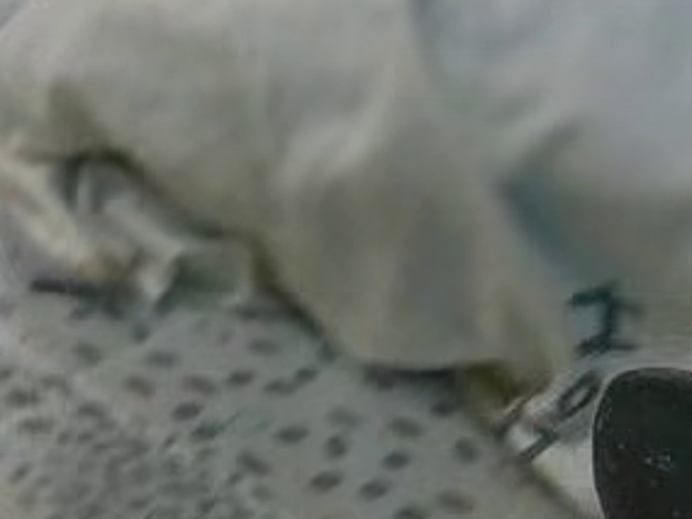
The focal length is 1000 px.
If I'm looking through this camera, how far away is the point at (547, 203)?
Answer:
About 221 millimetres.
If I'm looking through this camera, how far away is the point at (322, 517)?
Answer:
About 227 millimetres.
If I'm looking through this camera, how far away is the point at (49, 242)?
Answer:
About 280 millimetres.
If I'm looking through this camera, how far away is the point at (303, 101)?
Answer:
About 236 millimetres.
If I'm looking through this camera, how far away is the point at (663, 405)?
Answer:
About 96 millimetres.
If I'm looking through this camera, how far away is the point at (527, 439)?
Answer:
About 259 millimetres.
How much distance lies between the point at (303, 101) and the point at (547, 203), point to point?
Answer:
About 61 millimetres.
